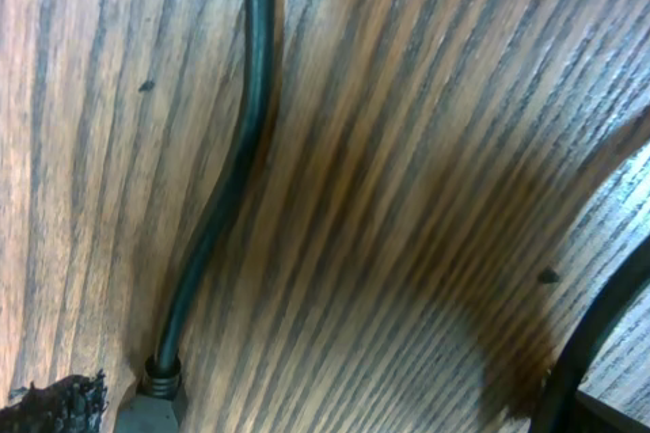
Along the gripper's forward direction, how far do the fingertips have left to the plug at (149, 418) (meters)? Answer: About 0.010 meters along the axis.
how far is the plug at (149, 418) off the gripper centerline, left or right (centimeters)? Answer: Just about 4.4 centimeters left.
